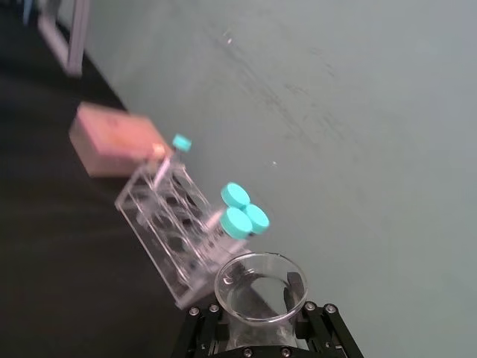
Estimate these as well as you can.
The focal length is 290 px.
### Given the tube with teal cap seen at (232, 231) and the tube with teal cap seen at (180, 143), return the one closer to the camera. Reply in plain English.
Should be the tube with teal cap seen at (232, 231).

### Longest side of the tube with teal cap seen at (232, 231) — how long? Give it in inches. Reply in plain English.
close to 2.6 inches

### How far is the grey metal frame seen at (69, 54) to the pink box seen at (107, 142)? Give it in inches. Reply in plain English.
I get 10.9 inches.

